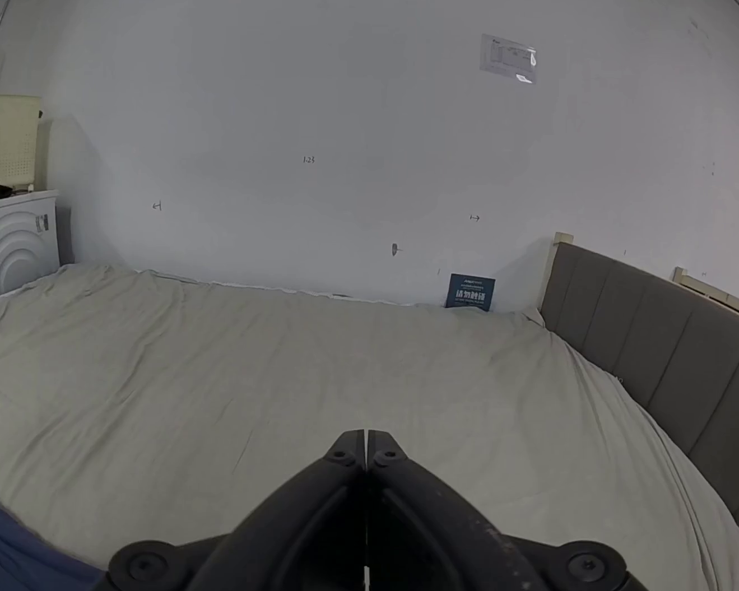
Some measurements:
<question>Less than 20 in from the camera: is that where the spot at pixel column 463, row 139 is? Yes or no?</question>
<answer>no</answer>
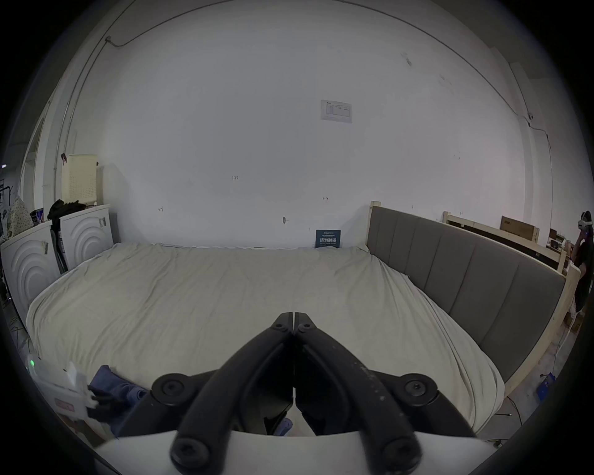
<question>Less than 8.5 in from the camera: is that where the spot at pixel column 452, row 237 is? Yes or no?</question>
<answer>no</answer>
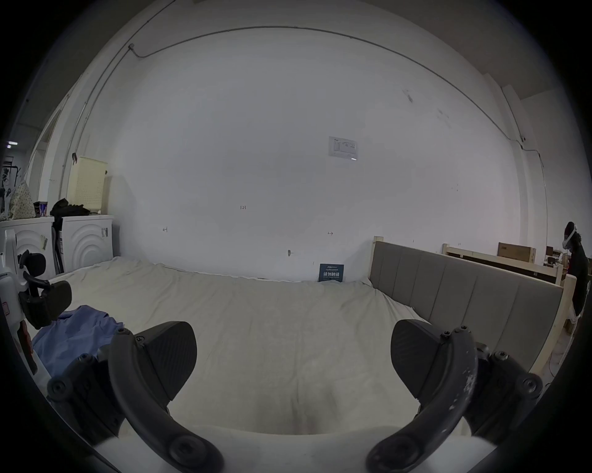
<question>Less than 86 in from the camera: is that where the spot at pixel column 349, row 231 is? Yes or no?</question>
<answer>yes</answer>
